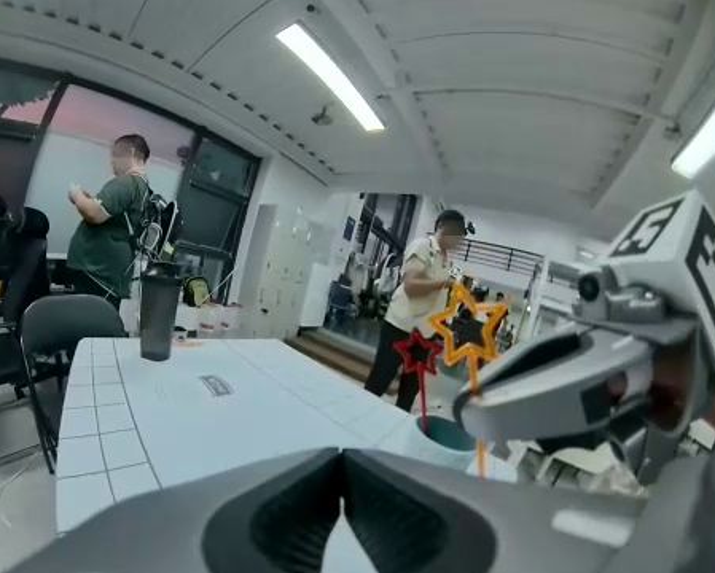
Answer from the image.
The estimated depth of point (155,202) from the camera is 1144 mm.
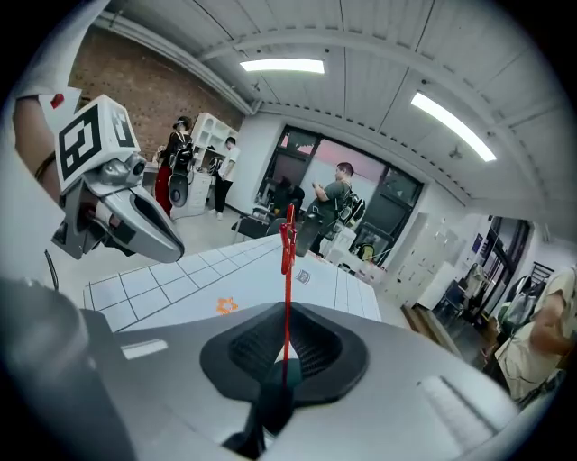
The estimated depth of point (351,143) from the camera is 2545 mm.
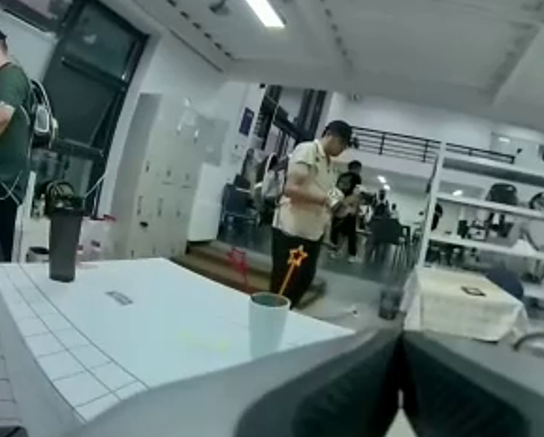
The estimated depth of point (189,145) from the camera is 3533 mm.
